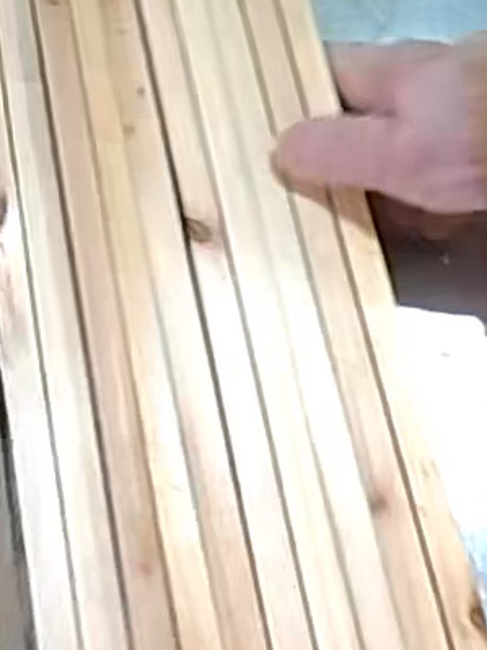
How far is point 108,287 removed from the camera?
413 mm

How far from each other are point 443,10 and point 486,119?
6.02 inches

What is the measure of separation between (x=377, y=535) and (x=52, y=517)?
0.389 feet

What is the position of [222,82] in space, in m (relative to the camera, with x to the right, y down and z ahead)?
(-0.009, -0.104, 0.436)

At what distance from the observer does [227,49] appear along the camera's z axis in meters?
0.442

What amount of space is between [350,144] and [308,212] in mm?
37

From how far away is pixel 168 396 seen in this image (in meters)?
0.403

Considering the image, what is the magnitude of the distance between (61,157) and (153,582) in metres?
0.171

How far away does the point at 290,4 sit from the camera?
450 millimetres

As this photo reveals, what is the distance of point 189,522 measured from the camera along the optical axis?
0.389 meters

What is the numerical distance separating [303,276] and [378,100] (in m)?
0.076

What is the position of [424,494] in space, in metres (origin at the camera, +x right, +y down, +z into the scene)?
(0.066, 0.061, 0.388)

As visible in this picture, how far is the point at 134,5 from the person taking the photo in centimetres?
45.1

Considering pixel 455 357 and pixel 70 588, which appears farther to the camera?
pixel 455 357

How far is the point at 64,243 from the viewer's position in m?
0.416

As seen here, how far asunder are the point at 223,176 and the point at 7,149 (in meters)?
0.091

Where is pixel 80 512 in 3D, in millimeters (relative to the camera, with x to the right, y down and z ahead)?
(-59, 67, 391)

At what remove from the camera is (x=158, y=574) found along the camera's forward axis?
0.382 metres

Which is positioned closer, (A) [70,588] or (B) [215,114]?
(A) [70,588]

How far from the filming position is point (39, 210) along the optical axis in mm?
418
